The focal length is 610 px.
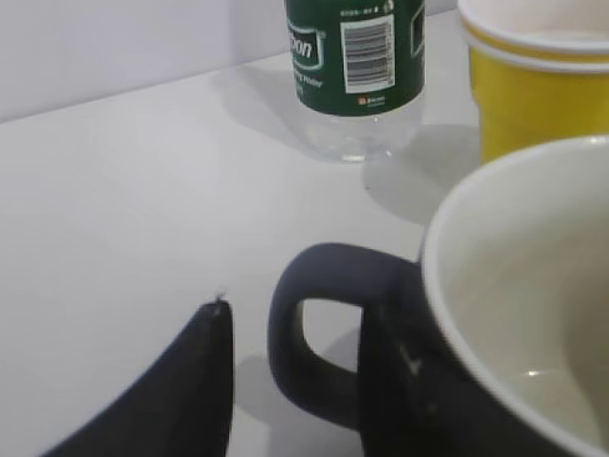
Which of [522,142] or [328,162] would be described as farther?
[328,162]

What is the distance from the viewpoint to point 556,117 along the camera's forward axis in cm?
18.2

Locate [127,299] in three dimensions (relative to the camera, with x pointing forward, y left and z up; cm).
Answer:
(22.4, 6.5, -2.6)

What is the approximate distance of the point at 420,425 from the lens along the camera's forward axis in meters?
0.08

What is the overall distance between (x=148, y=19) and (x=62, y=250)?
15.5cm

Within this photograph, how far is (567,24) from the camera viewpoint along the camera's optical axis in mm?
218

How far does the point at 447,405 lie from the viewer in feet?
0.28

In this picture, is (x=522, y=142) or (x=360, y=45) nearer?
(x=522, y=142)

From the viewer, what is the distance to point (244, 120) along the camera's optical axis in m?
0.32

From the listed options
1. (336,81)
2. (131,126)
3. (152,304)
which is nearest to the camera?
(152,304)

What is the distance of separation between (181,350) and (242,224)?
155mm

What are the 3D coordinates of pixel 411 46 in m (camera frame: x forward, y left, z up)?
(0.245, -0.043, 0.073)

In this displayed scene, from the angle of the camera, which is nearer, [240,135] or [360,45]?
[360,45]

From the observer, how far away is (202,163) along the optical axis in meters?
0.29

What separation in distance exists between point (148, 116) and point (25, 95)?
7.6 cm

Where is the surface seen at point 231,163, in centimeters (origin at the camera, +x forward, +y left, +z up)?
(28.5, 3.5, 3.0)

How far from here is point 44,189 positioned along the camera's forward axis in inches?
11.22

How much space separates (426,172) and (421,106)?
0.108 ft

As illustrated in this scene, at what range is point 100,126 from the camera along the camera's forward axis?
0.33 metres

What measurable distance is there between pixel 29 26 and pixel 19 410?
0.22 m

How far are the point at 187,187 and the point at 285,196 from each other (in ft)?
0.15

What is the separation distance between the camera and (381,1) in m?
0.23

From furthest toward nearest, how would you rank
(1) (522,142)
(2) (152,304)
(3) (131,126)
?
(3) (131,126), (2) (152,304), (1) (522,142)
